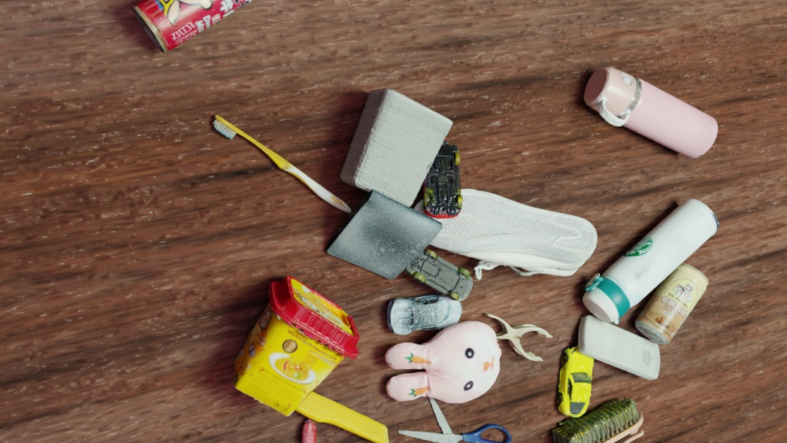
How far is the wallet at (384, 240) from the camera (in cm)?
82.9
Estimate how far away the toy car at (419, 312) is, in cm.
89.8
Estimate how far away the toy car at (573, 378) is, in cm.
100.5
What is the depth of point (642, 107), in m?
0.93
